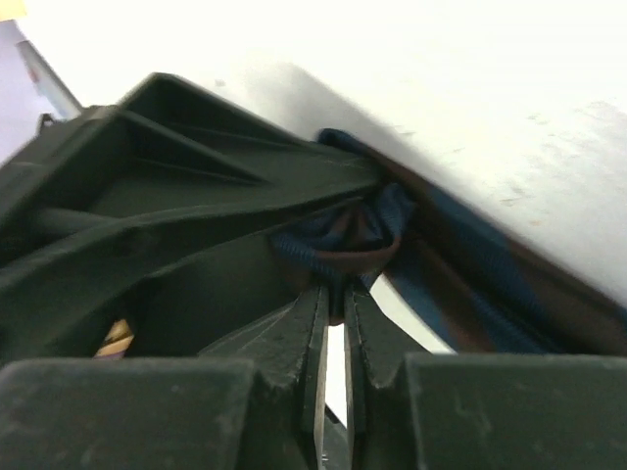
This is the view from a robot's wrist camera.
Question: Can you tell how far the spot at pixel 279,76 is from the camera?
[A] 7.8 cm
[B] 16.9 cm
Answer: B

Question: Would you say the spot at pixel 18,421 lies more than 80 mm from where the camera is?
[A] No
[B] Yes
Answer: A

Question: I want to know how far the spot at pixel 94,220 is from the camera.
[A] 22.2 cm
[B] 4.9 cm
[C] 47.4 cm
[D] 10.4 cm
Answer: D

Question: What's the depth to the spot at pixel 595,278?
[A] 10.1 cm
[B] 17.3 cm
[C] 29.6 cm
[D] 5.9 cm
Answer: A

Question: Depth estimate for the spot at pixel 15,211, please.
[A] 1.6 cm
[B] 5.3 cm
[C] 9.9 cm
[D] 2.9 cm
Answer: C

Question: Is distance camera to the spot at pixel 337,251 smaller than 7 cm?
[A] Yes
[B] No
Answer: B

